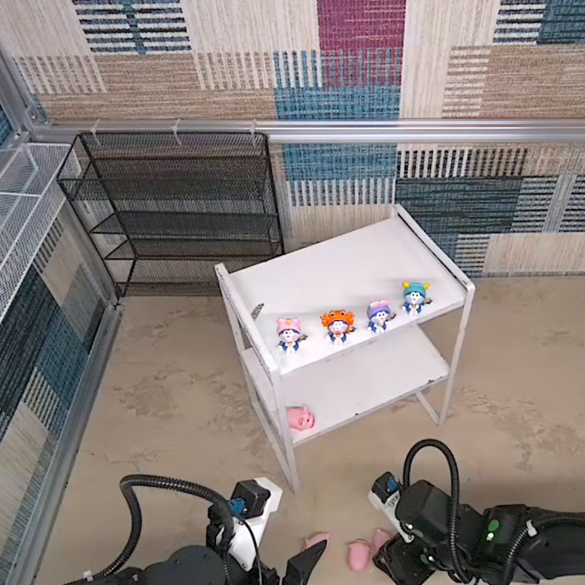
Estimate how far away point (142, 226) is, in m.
1.146
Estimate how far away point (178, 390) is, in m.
1.069
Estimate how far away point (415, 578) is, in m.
0.746
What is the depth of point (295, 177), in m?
1.066
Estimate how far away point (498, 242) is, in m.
1.203
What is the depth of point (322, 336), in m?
0.702
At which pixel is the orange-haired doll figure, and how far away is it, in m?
(338, 323), 0.671 m
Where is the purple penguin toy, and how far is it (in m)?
(378, 312), 0.683 m
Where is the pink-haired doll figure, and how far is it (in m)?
(288, 335), 0.666 m
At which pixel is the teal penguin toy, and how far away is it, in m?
(415, 294), 0.701 m
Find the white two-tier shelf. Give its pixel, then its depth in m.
(341, 325), 0.672 m
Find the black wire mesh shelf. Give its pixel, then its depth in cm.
(162, 211), 111.9 cm
